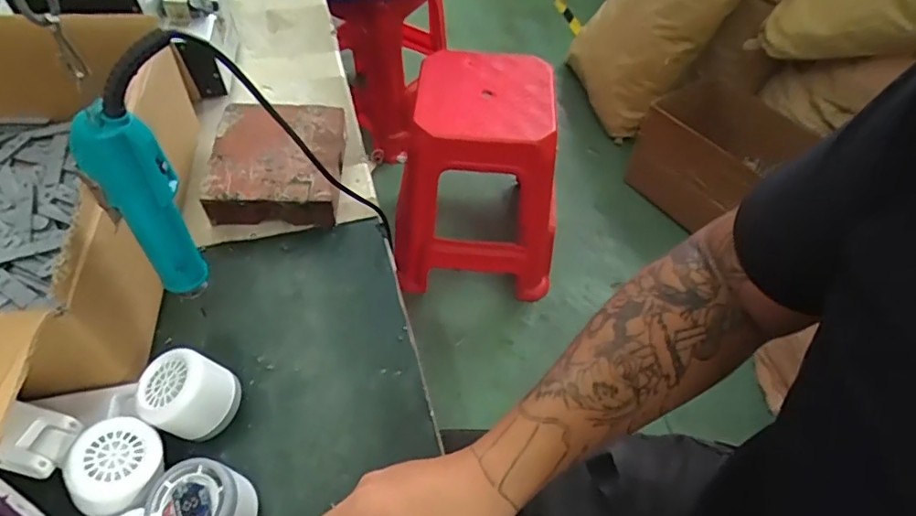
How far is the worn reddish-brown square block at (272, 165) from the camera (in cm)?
60.6
